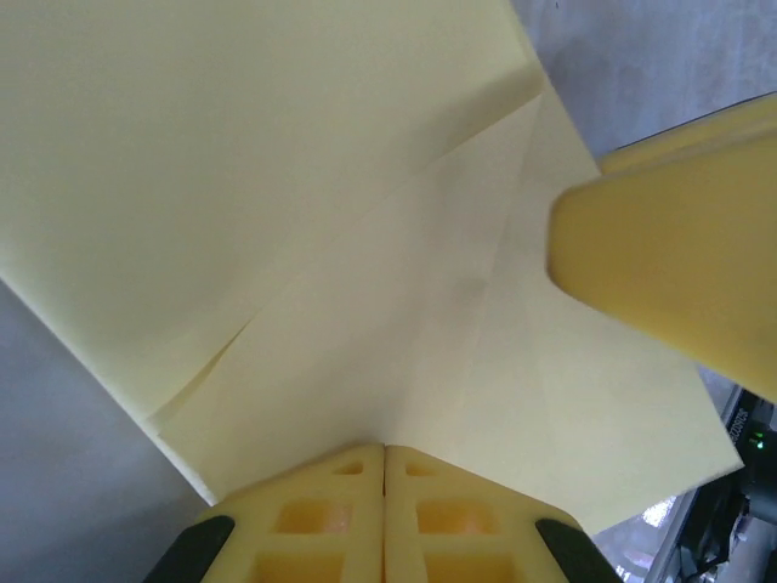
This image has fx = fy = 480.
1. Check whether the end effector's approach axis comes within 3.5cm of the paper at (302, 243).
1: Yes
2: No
2
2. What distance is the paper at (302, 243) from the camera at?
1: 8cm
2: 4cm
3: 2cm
1
